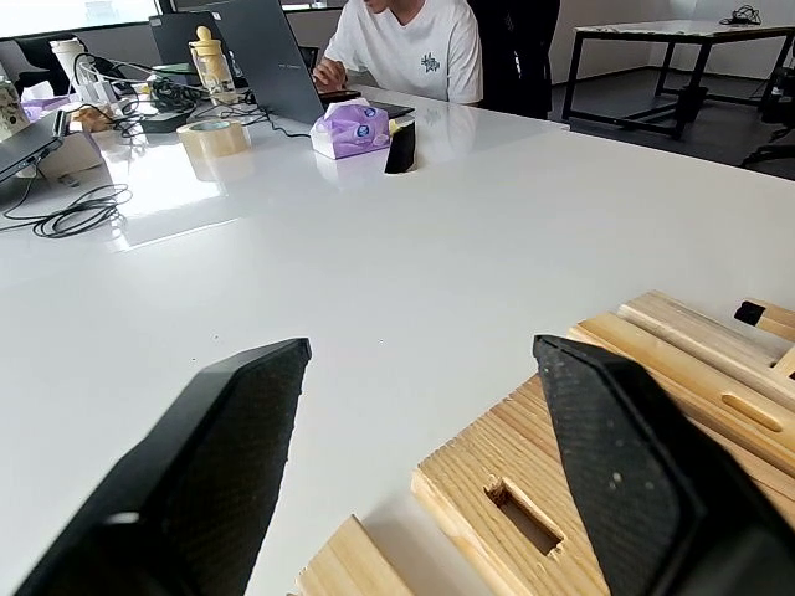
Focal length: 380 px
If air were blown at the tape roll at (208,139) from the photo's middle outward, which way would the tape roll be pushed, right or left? Left.
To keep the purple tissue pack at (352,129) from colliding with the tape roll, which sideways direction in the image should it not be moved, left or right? Left.
